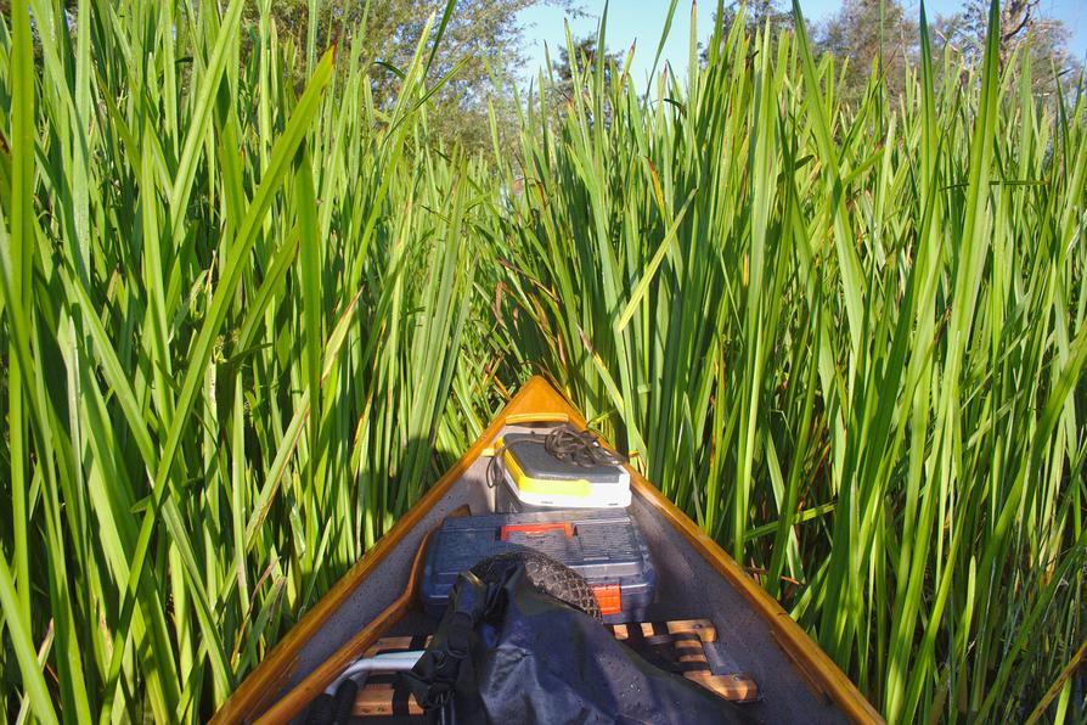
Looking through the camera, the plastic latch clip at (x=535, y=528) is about 142 centimetres away.
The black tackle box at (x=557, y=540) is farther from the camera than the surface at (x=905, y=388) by 43 centimetres.
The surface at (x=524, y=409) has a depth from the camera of 185 centimetres.
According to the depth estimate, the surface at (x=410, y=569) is 136 centimetres from the camera.
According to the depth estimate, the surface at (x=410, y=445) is 148 centimetres from the camera.
